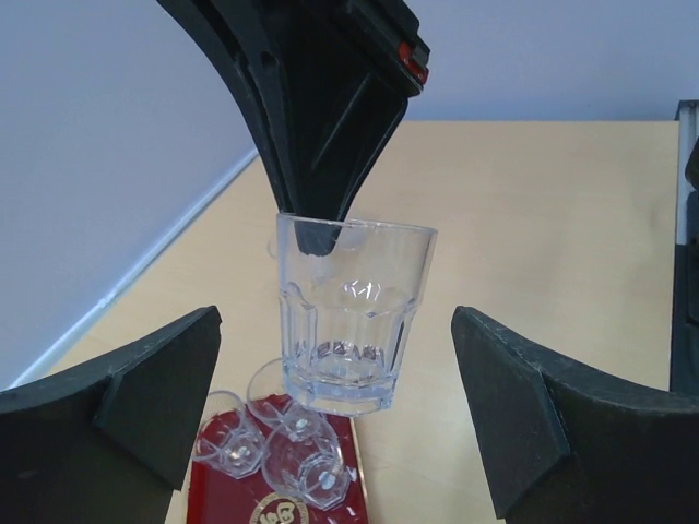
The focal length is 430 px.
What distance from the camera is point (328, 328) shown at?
0.526ft

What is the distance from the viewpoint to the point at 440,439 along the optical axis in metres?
0.385

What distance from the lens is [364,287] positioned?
0.154m

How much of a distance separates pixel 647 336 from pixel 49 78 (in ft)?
2.517

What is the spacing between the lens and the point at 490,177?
2.079ft

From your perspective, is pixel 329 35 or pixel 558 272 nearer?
pixel 329 35

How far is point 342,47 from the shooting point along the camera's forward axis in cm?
17.0

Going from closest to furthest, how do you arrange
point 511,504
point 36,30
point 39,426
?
point 39,426, point 511,504, point 36,30

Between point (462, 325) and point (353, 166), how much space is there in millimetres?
90

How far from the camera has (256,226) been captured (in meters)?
0.696

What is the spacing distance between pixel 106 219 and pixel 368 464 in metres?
0.543

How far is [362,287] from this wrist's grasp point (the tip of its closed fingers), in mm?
14

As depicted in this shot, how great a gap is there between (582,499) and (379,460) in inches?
13.51

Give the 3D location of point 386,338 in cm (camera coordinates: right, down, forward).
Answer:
(1.3, 2.7, 16.3)

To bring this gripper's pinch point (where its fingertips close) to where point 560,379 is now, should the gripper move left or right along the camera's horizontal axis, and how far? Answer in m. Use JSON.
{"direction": "right", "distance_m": 0.046}

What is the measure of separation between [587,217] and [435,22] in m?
0.401

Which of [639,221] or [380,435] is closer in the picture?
[380,435]

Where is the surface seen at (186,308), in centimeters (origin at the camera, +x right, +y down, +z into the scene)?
(-23.3, 5.6, 59.8)

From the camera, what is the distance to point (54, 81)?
564 millimetres

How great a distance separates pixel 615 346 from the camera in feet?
1.327

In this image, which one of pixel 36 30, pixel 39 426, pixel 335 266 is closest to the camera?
pixel 39 426

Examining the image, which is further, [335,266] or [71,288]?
[71,288]

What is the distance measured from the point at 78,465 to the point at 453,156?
69.5 centimetres

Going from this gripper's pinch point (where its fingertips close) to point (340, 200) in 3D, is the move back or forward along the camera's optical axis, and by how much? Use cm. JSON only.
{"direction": "forward", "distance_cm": 4.3}

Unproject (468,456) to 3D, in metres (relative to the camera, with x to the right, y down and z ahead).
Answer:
(0.100, 0.163, 0.368)

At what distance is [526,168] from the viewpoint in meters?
0.627

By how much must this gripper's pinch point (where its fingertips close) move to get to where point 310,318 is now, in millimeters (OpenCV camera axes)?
(-10, 3, 12)
